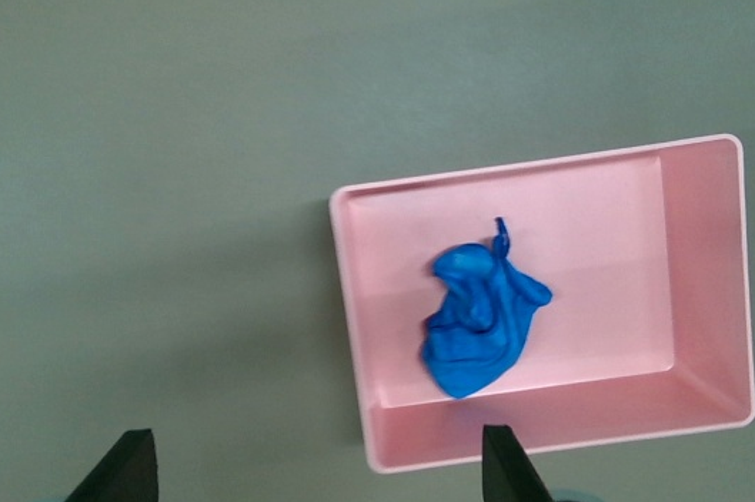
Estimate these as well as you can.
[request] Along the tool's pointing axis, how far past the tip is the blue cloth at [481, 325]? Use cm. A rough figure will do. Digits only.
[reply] 33
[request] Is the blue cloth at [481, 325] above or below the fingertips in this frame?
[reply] Above.
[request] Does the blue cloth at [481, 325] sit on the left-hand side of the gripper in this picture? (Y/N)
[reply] N.
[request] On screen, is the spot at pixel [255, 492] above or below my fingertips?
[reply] Below.
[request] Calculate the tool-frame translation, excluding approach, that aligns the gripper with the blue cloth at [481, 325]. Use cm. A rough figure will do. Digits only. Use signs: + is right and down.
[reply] [13, 6]
